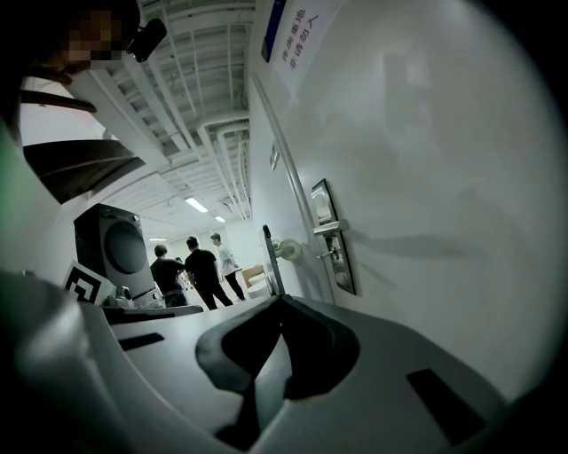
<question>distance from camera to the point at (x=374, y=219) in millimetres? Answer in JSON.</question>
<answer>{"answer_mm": 222}</answer>
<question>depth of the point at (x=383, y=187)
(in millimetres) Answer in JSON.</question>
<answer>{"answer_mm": 186}</answer>
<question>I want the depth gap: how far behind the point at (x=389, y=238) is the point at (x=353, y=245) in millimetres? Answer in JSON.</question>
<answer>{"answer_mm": 97}</answer>
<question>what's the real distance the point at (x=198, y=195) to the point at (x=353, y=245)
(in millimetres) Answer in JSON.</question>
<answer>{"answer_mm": 3359}</answer>
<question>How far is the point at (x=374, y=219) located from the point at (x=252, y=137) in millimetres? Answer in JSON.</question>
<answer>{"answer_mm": 1377}</answer>
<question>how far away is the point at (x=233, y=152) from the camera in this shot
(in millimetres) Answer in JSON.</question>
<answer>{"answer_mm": 1670}</answer>
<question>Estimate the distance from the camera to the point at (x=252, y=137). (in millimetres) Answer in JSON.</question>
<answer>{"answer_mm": 1161}</answer>
